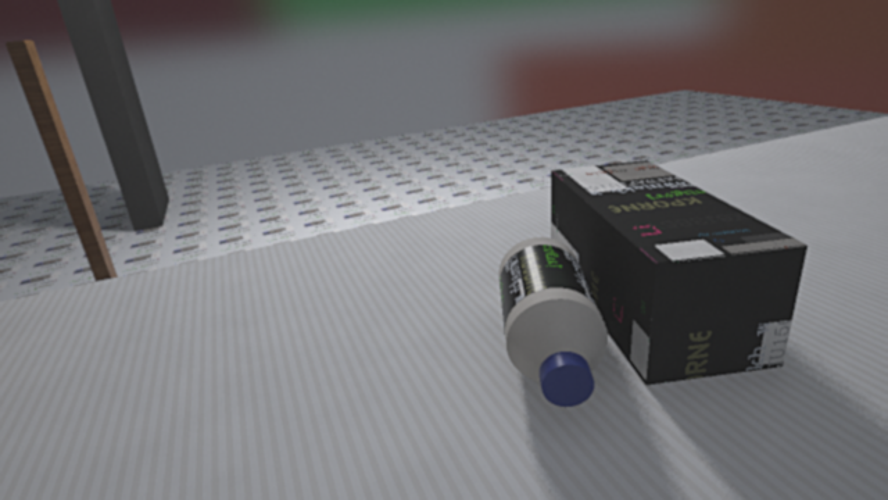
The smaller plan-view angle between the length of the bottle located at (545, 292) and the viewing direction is 5 degrees.
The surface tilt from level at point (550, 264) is 5 degrees.
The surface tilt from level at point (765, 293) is 90 degrees.
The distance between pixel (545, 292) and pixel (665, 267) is 2.9 inches.
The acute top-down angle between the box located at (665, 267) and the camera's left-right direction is 84 degrees.
